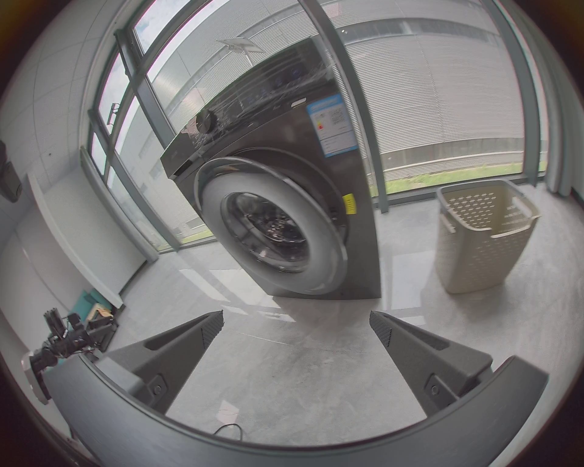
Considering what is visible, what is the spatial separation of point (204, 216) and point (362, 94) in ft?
3.021

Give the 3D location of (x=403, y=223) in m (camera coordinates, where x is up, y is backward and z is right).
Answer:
(0.058, -0.842, 0.668)

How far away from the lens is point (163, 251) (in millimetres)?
2578

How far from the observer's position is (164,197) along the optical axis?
1.685 meters

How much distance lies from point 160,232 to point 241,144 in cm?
259.4

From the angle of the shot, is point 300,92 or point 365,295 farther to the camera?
point 365,295

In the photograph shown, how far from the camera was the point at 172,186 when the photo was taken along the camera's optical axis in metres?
1.530

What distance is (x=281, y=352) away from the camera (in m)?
0.579

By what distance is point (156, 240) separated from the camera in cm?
241.2

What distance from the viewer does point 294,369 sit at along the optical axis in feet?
1.642

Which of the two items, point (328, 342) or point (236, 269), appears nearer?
point (328, 342)

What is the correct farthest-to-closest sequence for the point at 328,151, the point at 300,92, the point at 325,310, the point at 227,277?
1. the point at 227,277
2. the point at 325,310
3. the point at 328,151
4. the point at 300,92

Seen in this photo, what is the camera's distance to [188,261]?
5.806 ft

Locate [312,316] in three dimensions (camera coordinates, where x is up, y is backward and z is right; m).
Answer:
(-0.377, -0.662, 0.090)

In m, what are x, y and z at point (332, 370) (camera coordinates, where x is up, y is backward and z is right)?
(-0.494, -0.451, 0.144)

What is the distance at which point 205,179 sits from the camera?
410 mm

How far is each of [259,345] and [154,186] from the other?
2207 mm

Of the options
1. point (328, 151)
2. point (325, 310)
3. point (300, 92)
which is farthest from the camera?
point (325, 310)

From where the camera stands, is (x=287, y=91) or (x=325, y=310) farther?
(x=325, y=310)

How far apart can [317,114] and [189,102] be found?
135.1 cm

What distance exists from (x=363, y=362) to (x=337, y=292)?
0.291 meters

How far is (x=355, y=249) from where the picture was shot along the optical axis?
0.441 m

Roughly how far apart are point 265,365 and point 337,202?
703 mm
